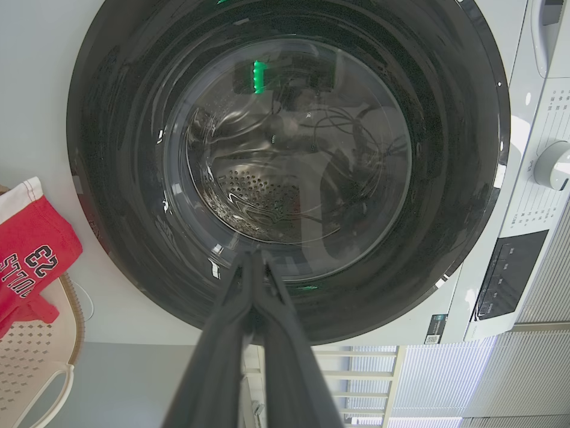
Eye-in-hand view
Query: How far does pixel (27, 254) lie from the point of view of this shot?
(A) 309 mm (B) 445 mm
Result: A
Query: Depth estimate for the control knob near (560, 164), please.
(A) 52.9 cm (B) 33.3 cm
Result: B
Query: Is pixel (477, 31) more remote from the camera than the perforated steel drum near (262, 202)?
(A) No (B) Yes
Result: A
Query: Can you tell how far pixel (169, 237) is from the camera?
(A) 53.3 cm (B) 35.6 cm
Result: B
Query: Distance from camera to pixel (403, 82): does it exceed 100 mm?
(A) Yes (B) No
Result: A
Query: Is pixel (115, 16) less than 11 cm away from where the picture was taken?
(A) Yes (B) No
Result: B
